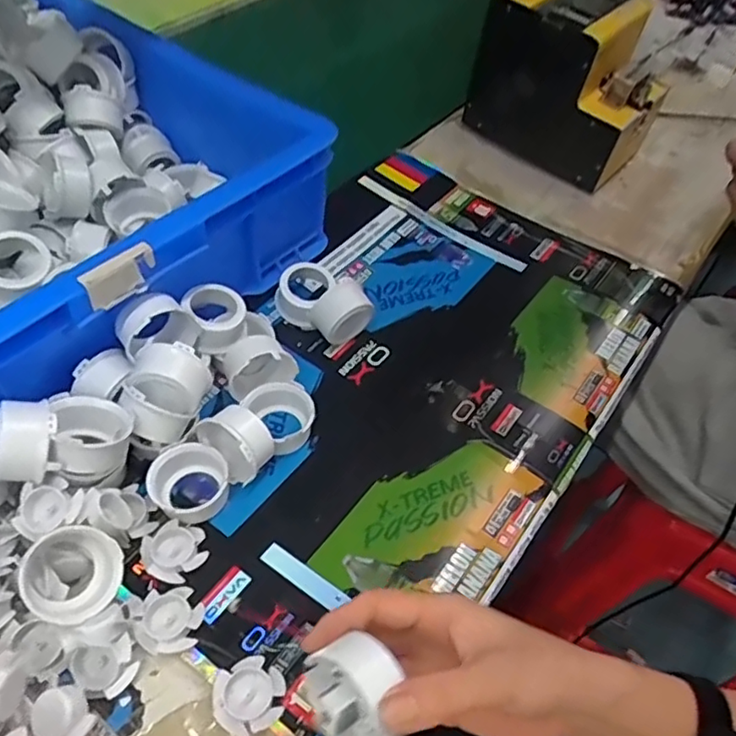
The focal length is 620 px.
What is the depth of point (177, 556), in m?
0.40
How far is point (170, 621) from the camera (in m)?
0.37
